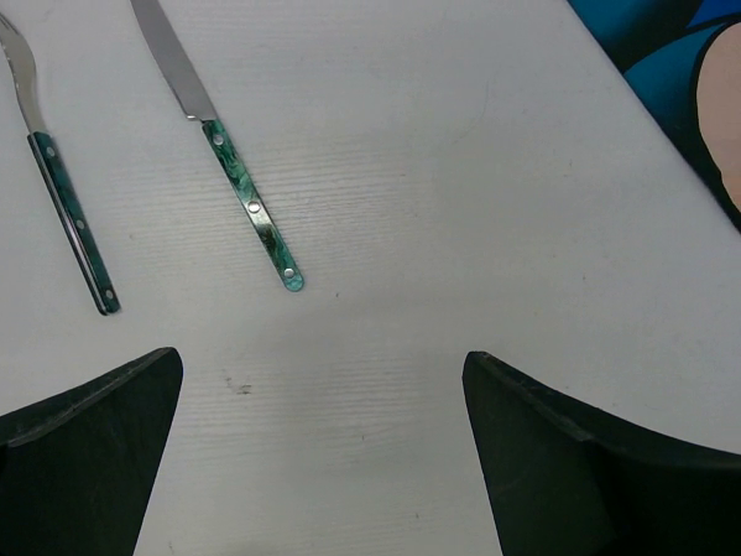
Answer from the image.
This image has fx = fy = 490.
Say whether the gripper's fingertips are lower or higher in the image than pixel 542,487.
higher
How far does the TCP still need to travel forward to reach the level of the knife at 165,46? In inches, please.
8.8
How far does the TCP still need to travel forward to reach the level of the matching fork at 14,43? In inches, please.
8.7
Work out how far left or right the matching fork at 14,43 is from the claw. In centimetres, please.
19.2 left
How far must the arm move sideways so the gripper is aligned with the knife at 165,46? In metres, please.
0.102 left
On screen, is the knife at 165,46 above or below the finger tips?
above
